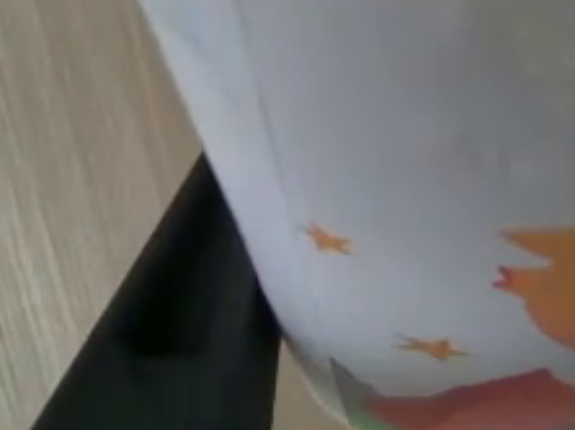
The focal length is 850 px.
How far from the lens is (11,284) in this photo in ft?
1.250

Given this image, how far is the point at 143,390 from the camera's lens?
0.083 m

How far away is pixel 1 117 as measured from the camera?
0.391 m

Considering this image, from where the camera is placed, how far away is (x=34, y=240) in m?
0.389

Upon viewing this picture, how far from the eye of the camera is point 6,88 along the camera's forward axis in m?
0.394

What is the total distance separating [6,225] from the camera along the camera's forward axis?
1.261ft

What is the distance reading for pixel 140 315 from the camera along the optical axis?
90 millimetres

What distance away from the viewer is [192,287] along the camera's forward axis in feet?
0.308

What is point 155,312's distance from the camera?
91 mm

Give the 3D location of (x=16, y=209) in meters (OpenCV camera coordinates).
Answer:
(-0.114, -0.003, 0.388)
